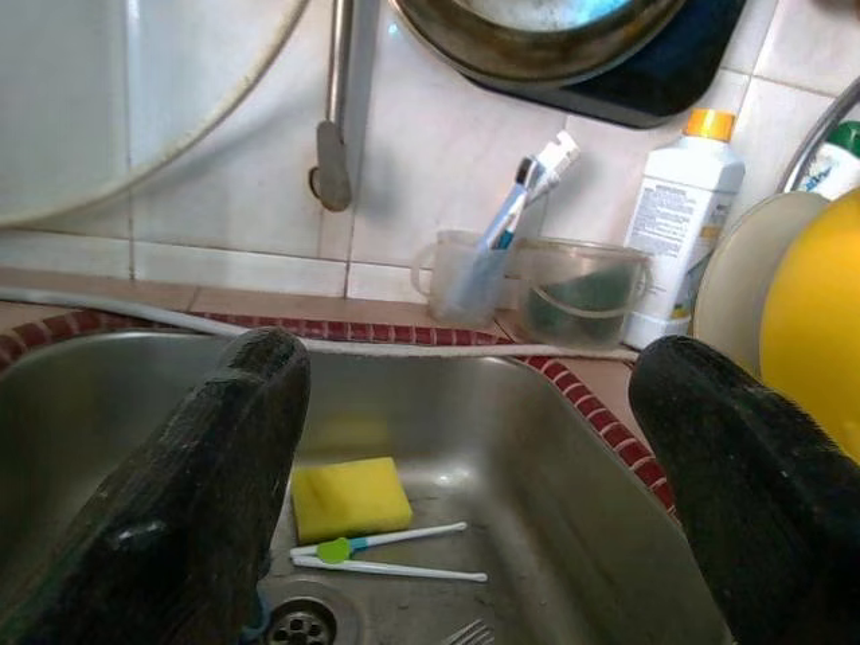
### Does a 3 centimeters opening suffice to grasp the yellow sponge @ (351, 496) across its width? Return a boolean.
False

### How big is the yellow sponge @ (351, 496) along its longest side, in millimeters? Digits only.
95

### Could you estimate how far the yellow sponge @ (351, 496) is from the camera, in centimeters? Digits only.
45.8

